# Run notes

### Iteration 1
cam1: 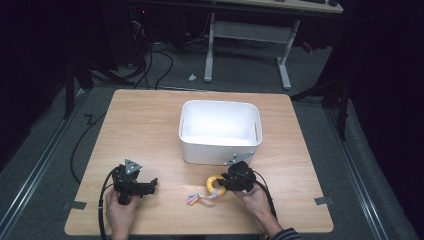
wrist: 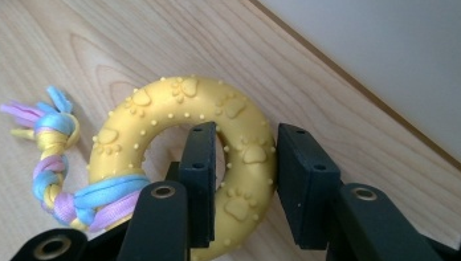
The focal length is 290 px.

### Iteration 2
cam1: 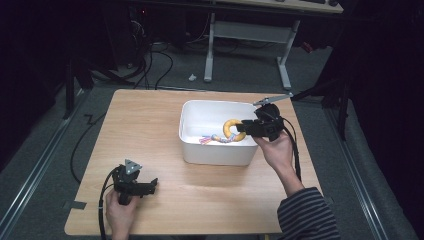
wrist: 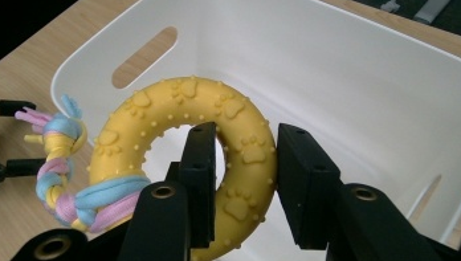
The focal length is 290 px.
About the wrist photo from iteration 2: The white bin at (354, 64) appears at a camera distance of 0.233 metres.
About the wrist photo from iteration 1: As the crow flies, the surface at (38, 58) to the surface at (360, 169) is 0.183 metres.
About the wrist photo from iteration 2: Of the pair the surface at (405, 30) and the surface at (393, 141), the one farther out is the surface at (405, 30).
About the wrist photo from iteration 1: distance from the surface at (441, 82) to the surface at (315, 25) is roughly 0.064 metres
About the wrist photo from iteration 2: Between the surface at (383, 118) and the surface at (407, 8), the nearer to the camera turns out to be the surface at (383, 118).
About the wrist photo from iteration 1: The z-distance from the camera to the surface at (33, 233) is 0.131 metres.
